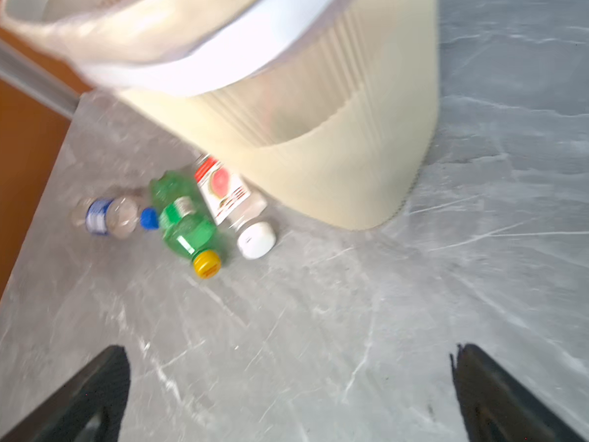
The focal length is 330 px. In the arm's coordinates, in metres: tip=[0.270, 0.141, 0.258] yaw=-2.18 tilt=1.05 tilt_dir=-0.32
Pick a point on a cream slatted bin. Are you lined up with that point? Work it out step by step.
Cream slatted bin: at (274, 54)
Going straight down, the gripper lands at: (416, 368)
Error right in the image ≈ 0.001 m
Error up in the image ≈ 0.105 m
Image right, in the arm's axes = (cos(yaw), sin(yaw)) = (cos(-2.18), sin(-2.18)) = (-0.572, -0.820)
Image up, in the arm's axes = (-sin(yaw), cos(yaw)) = (0.820, -0.572)
Move = error right * image right + error up * image up = 0.001 * (-0.572, -0.820) + 0.105 * (0.820, -0.572) = (0.086, -0.061) m
Goal = tip + move = (0.270, 0.141) + (0.086, -0.061) = (0.356, 0.080) m
Length of the move = sqrt(0.086^2 + (-0.061)^2) = 0.105 m
Lined up (within 0.02 m)? 0.105 >= 0.02, so no
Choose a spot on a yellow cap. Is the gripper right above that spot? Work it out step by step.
Yellow cap: at (208, 264)
Going straight down, the gripper lands at: (416, 368)
Error right in the image ≈ -0.202 m
Error up in the image ≈ 0.101 m
Image right, in the arm's axes = (cos(yaw), sin(yaw)) = (cos(-2.18), sin(-2.18)) = (-0.572, -0.820)
Image up, in the arm's axes = (-sin(yaw), cos(yaw)) = (0.820, -0.572)
Move = error right * image right + error up * image up = -0.202 * (-0.572, -0.820) + 0.101 * (0.820, -0.572) = (0.198, 0.108) m
Goal = tip + move = (0.270, 0.141) + (0.198, 0.108) = (0.468, 0.249) m
Length of the move = sqrt(0.198^2 + 0.108^2) = 0.226 m
Lined up (within 0.02 m)? 0.226 >= 0.02, so no
